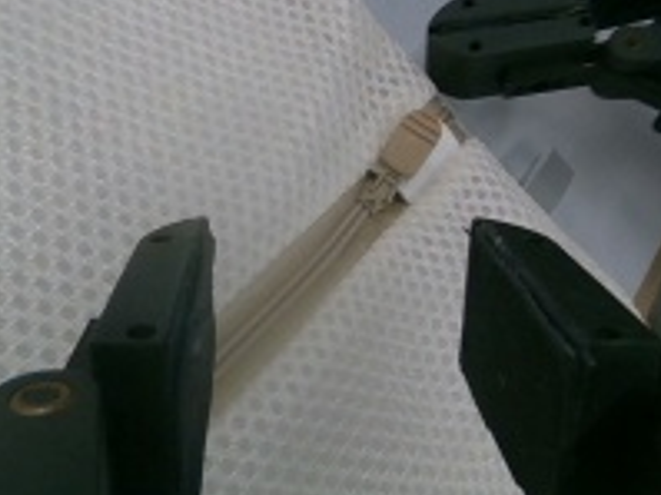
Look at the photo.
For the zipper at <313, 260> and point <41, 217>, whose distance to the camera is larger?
the zipper at <313, 260>

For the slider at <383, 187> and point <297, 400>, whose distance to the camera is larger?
the slider at <383, 187>

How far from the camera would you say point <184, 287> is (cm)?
8.0 centimetres

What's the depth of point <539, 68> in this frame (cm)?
19.3 centimetres

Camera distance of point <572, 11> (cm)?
19.7 centimetres

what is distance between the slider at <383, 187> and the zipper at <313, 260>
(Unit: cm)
3.2 centimetres

